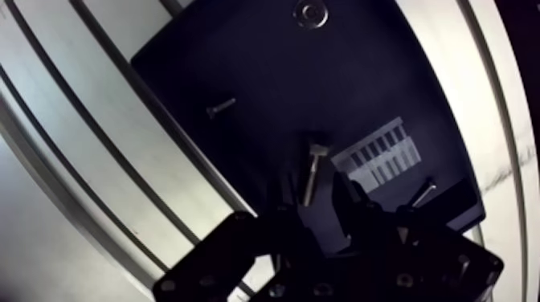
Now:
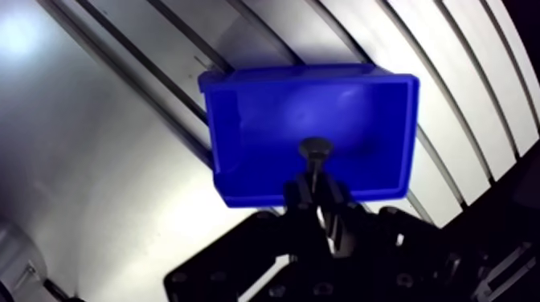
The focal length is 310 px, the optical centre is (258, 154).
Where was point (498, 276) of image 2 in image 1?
out of view
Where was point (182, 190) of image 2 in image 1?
out of view
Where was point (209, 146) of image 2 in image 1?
out of view
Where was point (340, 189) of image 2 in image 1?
on the gripper
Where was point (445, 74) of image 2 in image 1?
out of view
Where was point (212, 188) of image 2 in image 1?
out of view
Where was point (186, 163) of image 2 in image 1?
out of view
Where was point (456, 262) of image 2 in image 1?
on the gripper
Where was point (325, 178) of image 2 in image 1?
on the gripper
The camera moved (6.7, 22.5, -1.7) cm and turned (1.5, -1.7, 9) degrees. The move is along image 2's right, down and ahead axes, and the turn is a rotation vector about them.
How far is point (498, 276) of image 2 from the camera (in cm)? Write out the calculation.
Match in image 1: out of view, so can't triangulate
Estimated depth ≈ 161.6 cm
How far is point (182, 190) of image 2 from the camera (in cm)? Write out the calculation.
Match in image 1: out of view, so can't triangulate
Estimated depth ≈ 32.0 cm
